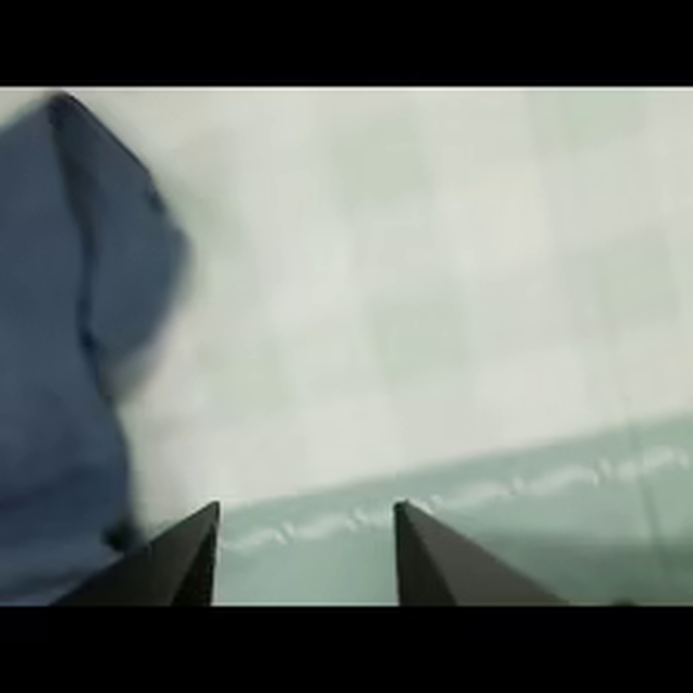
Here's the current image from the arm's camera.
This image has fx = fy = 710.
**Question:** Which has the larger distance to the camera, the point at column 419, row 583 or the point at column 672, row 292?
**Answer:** point at column 672, row 292

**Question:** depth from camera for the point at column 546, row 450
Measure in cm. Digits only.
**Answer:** 31.0

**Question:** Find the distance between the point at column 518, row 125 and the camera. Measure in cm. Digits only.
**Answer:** 28.4

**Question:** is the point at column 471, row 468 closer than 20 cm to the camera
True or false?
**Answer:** false

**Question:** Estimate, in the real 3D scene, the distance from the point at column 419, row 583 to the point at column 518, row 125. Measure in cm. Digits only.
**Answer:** 19.8

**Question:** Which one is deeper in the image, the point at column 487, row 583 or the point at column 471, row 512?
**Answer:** point at column 471, row 512

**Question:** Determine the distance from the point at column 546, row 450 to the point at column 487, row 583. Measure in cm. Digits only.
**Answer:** 18.2

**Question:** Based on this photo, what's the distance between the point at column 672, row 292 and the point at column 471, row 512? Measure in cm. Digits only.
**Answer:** 12.5

